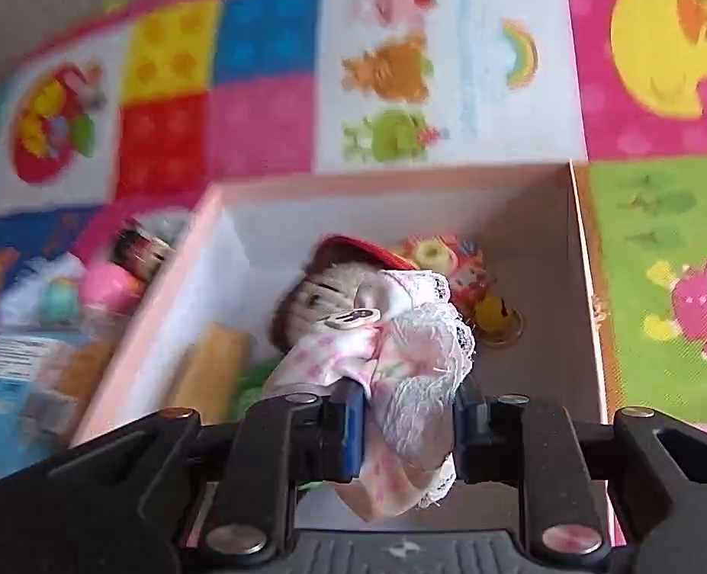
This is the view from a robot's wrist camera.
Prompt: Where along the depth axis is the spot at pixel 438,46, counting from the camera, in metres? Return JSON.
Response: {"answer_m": 0.39}

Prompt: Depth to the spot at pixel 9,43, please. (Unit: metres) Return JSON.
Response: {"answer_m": 1.23}

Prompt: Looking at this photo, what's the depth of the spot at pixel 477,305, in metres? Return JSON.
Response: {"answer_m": 0.28}

